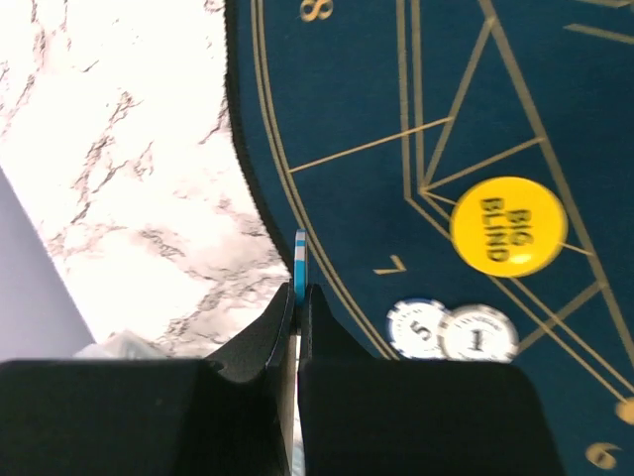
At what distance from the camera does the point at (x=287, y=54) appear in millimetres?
211mm
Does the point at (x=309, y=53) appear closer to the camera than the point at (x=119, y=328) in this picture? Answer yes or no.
yes
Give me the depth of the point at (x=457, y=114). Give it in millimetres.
188mm
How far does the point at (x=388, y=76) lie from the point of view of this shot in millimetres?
195mm
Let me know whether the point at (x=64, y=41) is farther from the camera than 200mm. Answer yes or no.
yes
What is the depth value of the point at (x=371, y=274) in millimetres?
227mm
